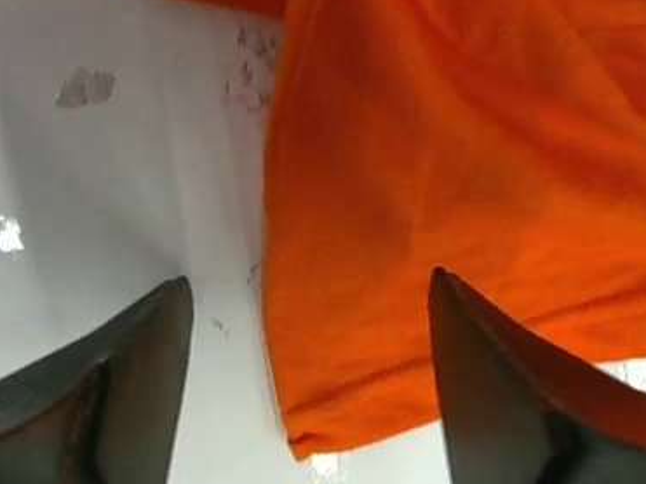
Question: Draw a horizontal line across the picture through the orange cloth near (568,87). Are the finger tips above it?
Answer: No.

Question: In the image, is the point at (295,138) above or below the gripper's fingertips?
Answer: Above.

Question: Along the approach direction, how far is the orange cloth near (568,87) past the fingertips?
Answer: 31 mm.

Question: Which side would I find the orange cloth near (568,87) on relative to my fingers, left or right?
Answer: Right!

